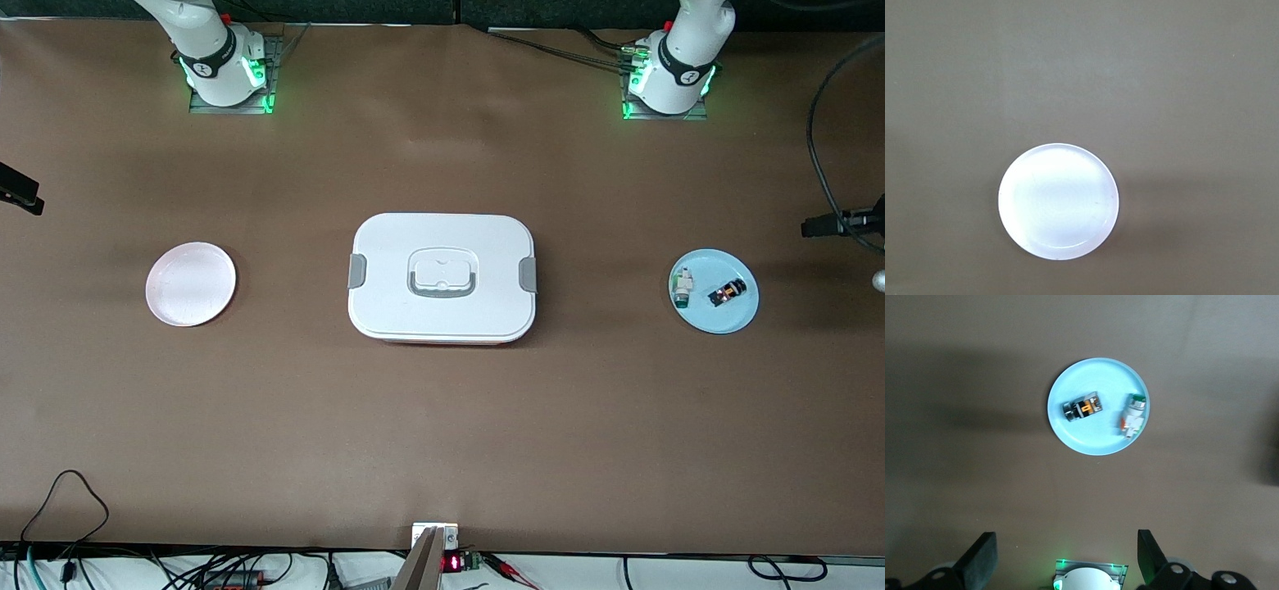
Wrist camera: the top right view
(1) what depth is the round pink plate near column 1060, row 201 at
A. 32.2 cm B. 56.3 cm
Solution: B
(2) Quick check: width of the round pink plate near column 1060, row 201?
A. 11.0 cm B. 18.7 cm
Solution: B
